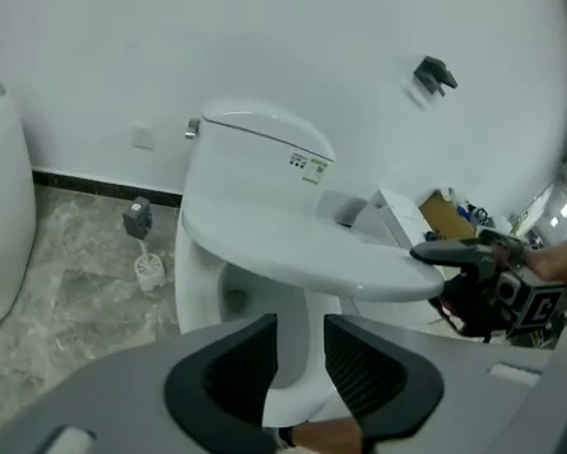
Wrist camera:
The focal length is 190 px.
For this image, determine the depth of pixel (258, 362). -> 8.7cm
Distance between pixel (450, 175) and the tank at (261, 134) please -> 145.1cm
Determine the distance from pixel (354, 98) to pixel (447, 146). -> 75.9cm
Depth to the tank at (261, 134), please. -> 44.1cm
